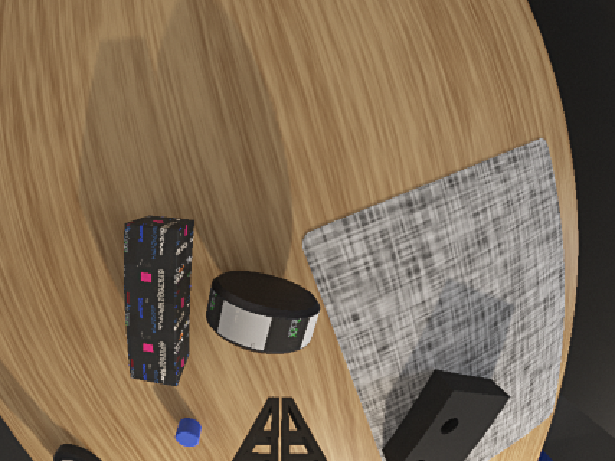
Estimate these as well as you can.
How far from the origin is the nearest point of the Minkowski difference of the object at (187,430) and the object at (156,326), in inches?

3 inches

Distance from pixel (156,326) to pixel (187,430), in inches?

6 inches

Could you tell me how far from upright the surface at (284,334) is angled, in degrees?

70°

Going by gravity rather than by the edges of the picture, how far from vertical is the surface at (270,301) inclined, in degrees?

1°

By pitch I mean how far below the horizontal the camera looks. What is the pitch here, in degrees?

78°

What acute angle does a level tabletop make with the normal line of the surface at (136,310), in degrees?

90°

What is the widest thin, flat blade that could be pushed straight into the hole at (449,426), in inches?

1 inch

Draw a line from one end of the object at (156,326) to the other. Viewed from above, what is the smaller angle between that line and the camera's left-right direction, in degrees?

82°

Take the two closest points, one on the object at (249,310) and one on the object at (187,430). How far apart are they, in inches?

6 inches

